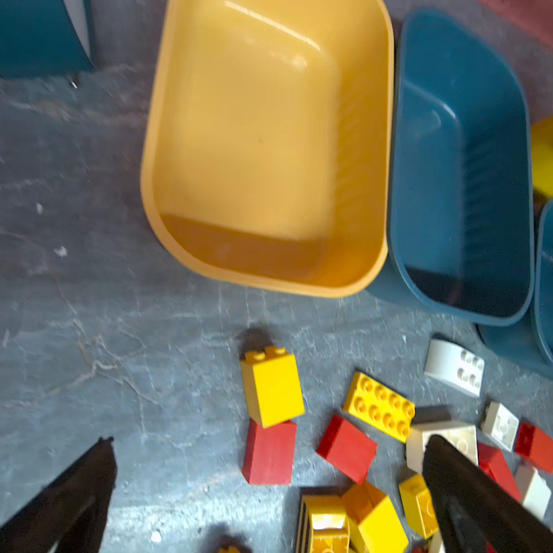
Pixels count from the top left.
Question: Sideways bump of the yellow brick located at [373, 402] with the gripper: trailing edge is right or left, camera view?
Answer: left

Question: If the red brick located at [345, 447] were removed, would the number of items to the right of the gripper, from the camera's view, go down?
Answer: yes

Question: If the yellow brick located at [373, 402] were moved to the opposite side of the gripper, would it then be to the right of the gripper from the camera's view?
Answer: no

Question: From the wrist camera's view, if the gripper slides right, is it moving toward or away from the red brick located at [345, 447]?
Answer: toward

